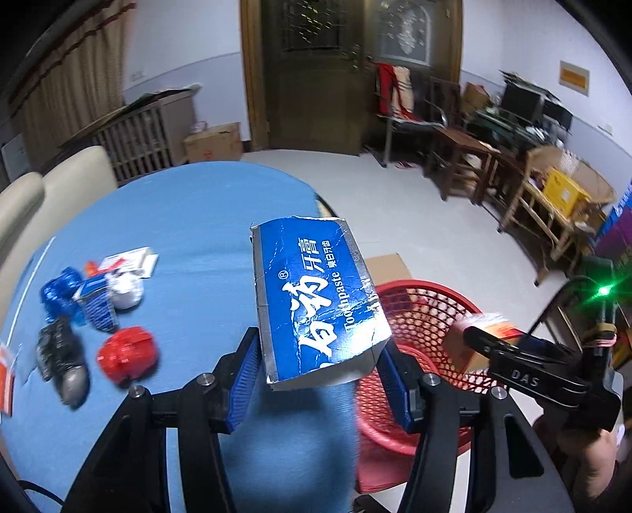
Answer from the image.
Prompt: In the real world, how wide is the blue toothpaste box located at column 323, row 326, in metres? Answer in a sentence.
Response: The blue toothpaste box located at column 323, row 326 is approximately 0.053 metres in width.

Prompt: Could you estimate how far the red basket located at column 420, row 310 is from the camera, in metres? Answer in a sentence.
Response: The range from the camera to the red basket located at column 420, row 310 is 0.328 metres.

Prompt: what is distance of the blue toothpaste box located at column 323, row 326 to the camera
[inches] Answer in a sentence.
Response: The blue toothpaste box located at column 323, row 326 lies at roughly 3.8 inches from the camera.

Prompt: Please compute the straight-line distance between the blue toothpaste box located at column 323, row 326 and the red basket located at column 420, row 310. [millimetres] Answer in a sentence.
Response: The blue toothpaste box located at column 323, row 326 and the red basket located at column 420, row 310 are 278 millimetres apart.

